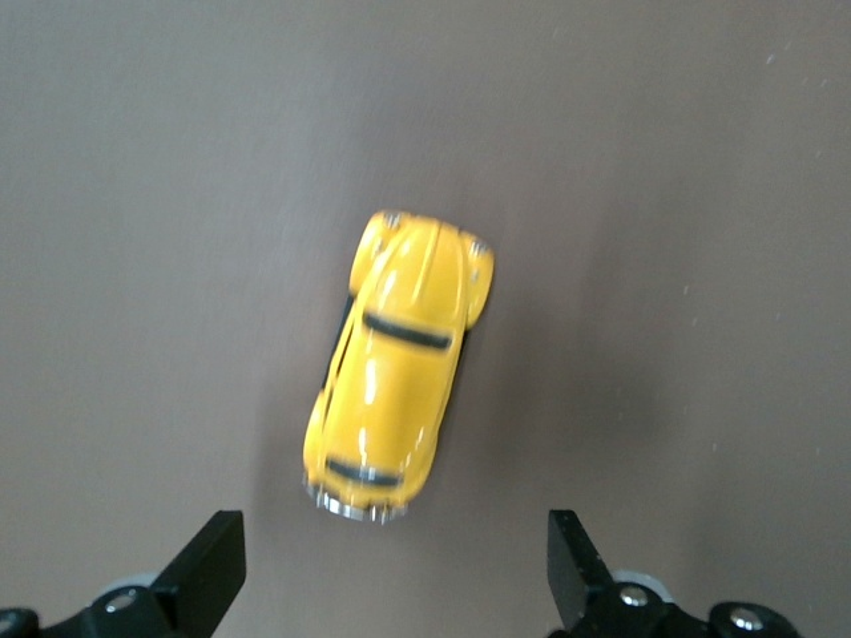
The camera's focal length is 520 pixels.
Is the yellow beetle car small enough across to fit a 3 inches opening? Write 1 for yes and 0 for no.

1

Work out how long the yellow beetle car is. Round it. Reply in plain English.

Approximately 4 inches.

